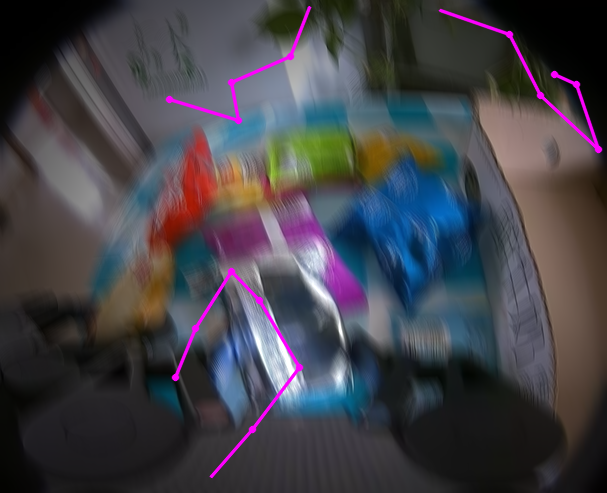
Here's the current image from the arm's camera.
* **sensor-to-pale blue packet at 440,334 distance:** 14.6 cm
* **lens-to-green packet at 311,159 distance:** 22.5 cm
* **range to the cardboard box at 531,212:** 17.2 cm
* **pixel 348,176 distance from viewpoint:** 22.7 cm
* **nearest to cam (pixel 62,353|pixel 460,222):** pixel 62,353
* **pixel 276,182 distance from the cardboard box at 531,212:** 22.1 cm
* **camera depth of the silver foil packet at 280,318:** 11.5 cm
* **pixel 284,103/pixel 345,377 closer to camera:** pixel 345,377
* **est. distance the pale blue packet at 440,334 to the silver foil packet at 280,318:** 9.8 cm
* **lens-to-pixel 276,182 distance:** 22.4 cm
